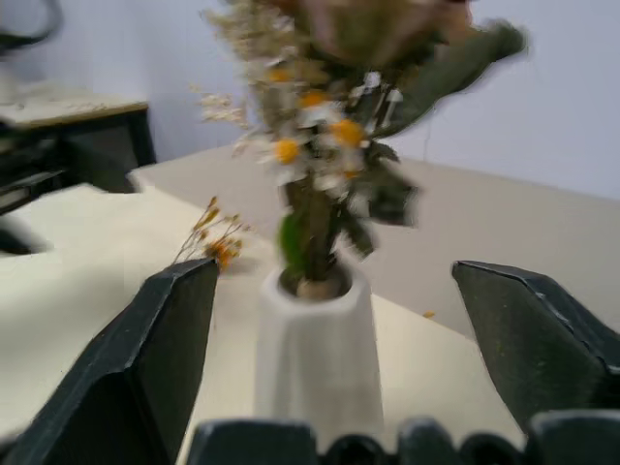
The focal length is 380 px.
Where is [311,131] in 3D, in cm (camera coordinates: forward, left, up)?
(12.7, -0.2, 3.3)

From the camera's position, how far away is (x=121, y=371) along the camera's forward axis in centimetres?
5.7

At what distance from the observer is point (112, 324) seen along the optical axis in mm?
65

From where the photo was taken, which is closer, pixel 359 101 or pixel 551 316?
pixel 551 316

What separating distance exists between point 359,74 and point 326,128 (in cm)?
2.1

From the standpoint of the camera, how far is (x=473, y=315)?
9.5cm

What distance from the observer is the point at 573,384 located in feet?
0.203

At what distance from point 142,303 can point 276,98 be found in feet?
0.268

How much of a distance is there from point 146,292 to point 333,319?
94mm

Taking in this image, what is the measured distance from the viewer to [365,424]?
0.587ft

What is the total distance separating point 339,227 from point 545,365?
0.302ft

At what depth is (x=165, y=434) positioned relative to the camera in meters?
0.065

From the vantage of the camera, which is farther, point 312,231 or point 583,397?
point 312,231

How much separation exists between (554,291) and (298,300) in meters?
0.105

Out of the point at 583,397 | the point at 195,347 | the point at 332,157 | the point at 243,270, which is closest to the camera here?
the point at 583,397

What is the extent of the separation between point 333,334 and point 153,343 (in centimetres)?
10.3

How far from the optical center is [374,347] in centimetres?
17.4

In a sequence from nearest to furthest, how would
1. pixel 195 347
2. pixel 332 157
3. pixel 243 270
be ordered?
1. pixel 195 347
2. pixel 332 157
3. pixel 243 270

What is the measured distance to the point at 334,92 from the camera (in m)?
0.125

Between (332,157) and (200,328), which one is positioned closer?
(200,328)

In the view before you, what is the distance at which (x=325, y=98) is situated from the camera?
12.5 centimetres

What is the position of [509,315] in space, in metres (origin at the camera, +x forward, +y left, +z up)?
(0.079, -0.043, -0.017)

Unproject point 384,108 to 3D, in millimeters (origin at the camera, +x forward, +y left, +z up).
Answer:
(126, -26, 41)
